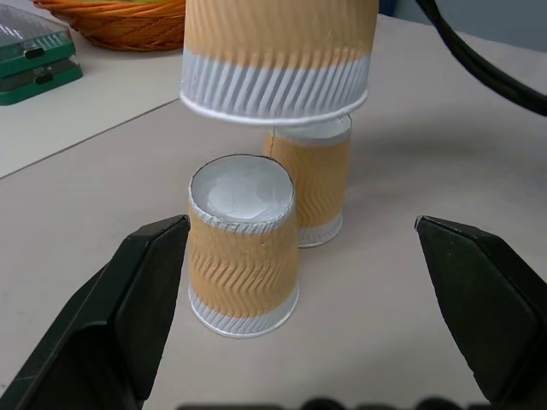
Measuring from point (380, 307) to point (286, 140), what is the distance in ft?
0.377

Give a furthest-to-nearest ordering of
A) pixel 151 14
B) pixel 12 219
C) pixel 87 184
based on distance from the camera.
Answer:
pixel 151 14, pixel 87 184, pixel 12 219

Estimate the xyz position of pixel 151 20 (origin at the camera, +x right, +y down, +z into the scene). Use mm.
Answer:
(-157, -244, 437)

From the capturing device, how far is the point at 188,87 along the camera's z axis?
0.123 m

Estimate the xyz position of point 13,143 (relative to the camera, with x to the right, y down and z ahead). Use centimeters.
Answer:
(-24.7, -6.1, 31.9)

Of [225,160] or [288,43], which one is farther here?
[225,160]

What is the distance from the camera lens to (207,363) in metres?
0.176

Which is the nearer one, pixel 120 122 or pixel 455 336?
pixel 455 336

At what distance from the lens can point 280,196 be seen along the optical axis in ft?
0.510

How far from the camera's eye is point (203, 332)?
18.9cm

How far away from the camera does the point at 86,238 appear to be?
0.236 metres

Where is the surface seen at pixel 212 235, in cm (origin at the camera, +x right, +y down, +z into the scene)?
(-2.6, 1.3, 15.0)

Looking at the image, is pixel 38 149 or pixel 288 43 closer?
pixel 288 43

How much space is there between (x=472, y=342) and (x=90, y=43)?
606 mm

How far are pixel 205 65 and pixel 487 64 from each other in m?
0.177

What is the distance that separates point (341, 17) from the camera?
110 millimetres

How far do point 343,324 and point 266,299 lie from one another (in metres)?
0.052

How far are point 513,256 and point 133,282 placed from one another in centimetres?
7.8

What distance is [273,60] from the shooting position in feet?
0.356

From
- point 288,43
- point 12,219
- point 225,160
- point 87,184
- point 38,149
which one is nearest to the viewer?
point 288,43

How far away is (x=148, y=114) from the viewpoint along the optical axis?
14.41 inches

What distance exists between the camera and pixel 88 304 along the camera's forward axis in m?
0.061

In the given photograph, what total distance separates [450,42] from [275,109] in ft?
0.491
